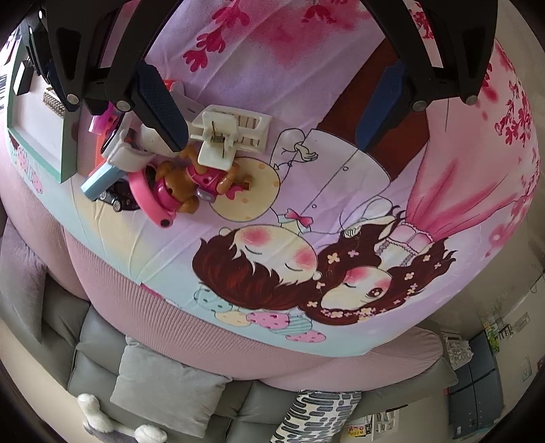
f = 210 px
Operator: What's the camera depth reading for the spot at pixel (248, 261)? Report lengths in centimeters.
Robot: 22
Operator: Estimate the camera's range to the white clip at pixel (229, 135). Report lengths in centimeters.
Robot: 12
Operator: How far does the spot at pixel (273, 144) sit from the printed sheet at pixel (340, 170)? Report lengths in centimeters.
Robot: 6
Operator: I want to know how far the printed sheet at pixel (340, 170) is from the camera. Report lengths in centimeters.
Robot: 16
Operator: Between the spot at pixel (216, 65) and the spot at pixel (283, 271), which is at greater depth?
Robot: spot at pixel (283, 271)
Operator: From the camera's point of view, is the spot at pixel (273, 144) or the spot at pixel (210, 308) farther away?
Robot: spot at pixel (210, 308)
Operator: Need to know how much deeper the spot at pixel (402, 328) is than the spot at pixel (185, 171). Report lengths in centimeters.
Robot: 13
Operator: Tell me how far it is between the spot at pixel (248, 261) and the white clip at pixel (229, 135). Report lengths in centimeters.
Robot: 14
